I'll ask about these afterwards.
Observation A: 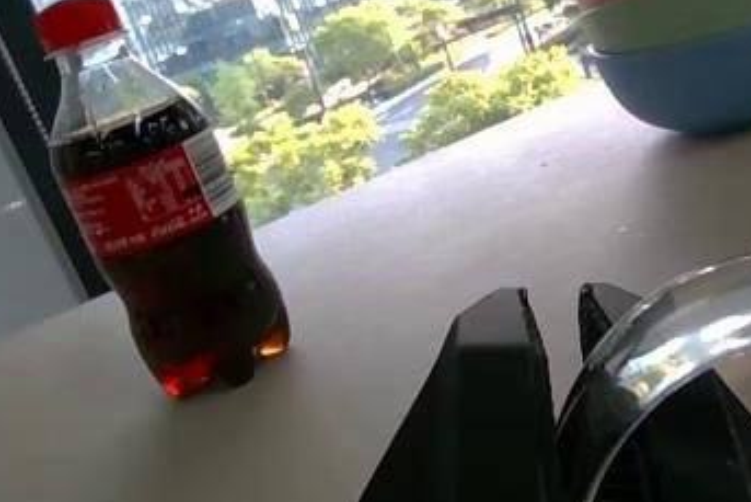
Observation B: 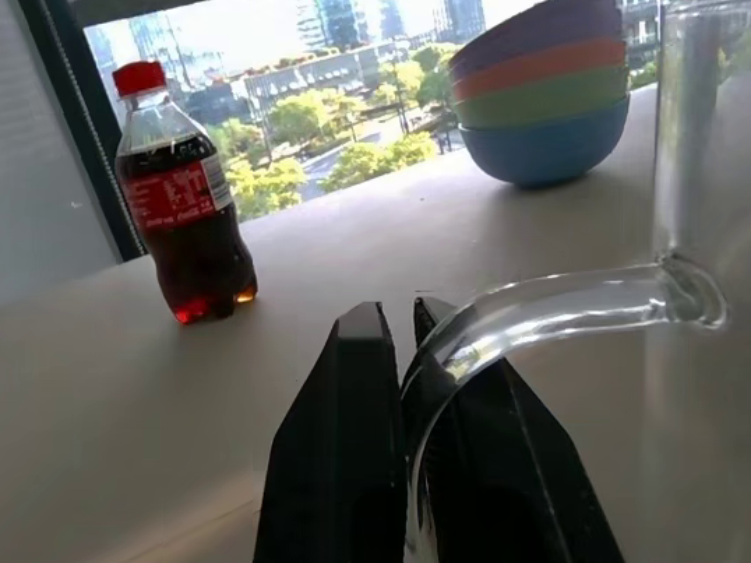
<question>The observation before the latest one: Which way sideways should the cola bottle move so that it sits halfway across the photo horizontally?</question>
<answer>right</answer>
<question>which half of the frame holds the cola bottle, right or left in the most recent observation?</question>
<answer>left</answer>
